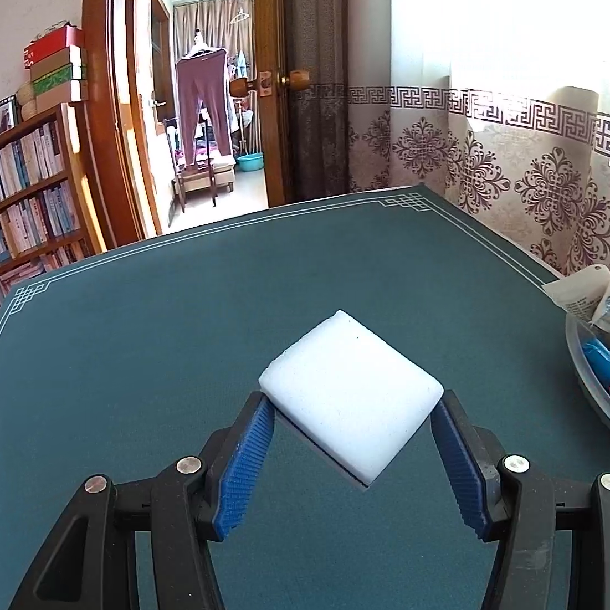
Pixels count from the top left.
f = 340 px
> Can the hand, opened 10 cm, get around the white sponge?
Yes
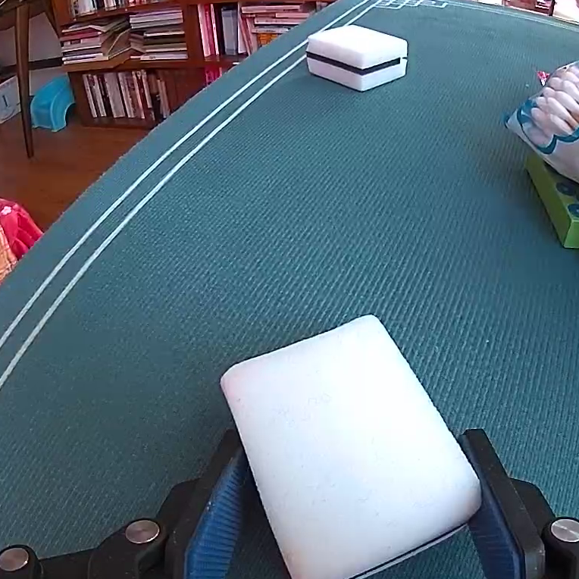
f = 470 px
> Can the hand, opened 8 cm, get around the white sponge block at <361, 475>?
Yes
